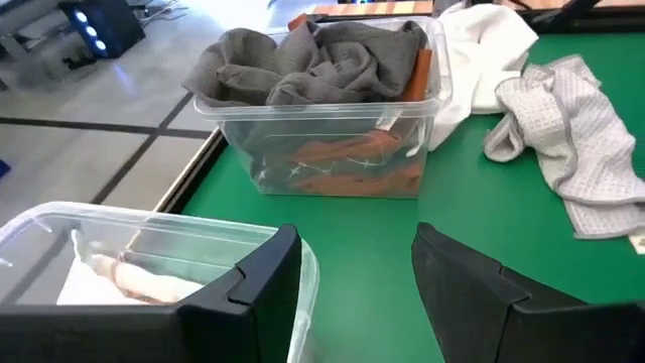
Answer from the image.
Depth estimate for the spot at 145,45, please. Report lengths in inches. Somewhere near 118.7 inches.
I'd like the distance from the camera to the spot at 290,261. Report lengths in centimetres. Somewhere near 8.4 centimetres.
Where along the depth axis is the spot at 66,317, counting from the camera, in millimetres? Somewhere near 35 millimetres.
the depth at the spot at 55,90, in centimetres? Its depth is about 267.0 centimetres.
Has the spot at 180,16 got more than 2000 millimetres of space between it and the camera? Yes.
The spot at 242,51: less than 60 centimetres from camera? Yes.
